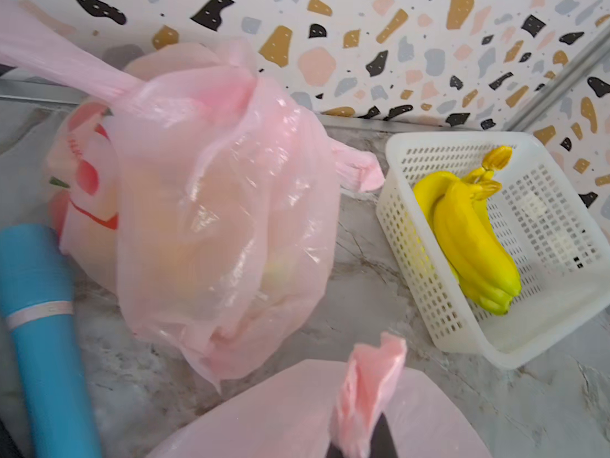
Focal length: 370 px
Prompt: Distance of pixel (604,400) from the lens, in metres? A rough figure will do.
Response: approx. 0.49m

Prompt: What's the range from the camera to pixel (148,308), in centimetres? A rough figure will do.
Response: approx. 25cm

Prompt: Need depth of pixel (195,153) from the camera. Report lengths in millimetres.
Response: approx. 237mm

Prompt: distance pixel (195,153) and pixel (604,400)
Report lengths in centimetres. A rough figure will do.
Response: approx. 63cm

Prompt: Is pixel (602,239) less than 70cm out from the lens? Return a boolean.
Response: true

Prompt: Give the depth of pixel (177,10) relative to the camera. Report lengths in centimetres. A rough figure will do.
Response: approx. 39cm

